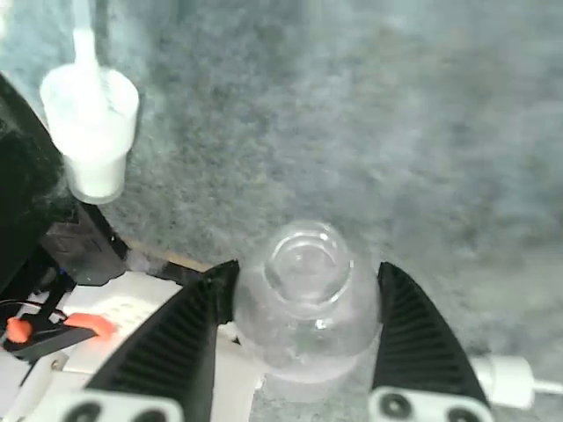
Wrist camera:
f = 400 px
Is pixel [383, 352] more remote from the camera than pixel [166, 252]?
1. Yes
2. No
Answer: 2
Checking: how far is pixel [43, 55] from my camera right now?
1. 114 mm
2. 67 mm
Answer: 1
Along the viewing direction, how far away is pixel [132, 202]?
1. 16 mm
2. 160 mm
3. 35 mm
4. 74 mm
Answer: 2
